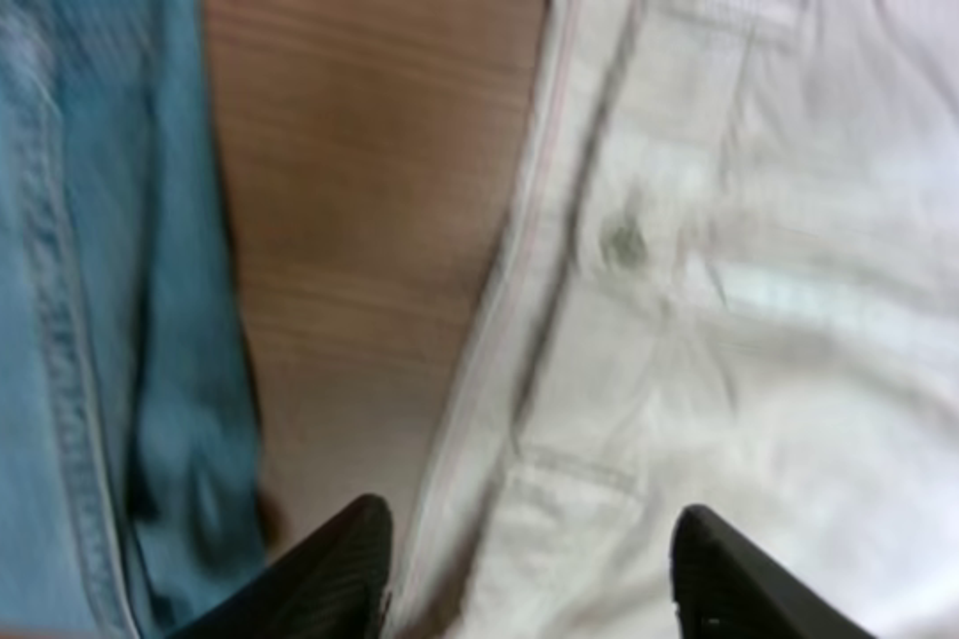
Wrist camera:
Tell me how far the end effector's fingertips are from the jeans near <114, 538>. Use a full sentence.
From the fingertips, the distance to the jeans near <114, 538> comes to 170 millimeters.
